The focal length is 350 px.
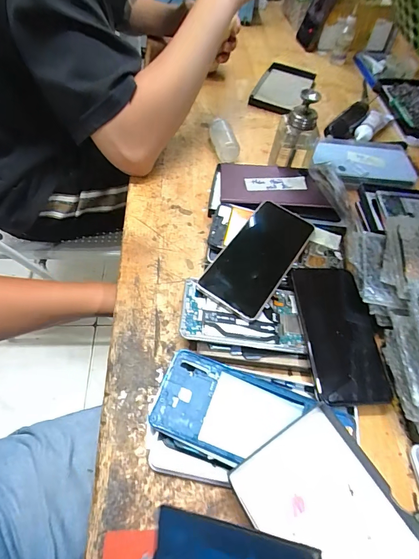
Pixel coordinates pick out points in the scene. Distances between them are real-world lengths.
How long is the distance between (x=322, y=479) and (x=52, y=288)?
34.4 cm

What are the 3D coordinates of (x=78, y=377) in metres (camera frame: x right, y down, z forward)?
(-0.402, 0.301, 1.059)

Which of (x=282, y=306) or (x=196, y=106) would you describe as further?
(x=196, y=106)

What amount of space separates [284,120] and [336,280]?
237 mm

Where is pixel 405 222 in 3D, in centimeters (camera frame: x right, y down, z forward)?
(20.6, -6.0, 36.3)

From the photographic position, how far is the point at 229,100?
0.635 metres

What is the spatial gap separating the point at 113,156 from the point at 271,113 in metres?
0.298

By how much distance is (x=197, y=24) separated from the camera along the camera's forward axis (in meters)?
0.425

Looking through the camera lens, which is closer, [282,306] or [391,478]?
[391,478]

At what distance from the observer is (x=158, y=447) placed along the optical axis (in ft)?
1.010

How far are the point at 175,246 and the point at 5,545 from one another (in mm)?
385

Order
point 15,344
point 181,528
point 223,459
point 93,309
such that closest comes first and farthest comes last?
point 181,528 < point 223,459 < point 93,309 < point 15,344

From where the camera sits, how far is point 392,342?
35.2cm

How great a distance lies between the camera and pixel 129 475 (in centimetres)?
29.4

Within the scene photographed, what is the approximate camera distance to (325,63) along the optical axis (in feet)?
2.374

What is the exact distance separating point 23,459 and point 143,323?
10.04 inches

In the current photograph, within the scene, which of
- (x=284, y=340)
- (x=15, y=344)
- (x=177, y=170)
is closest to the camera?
(x=284, y=340)

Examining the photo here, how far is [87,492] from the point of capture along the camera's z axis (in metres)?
0.438

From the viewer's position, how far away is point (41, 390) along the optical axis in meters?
1.032

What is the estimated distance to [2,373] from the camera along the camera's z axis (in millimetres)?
1034

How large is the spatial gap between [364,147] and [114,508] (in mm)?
569

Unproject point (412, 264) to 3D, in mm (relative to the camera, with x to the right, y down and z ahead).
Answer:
(196, -14, 333)
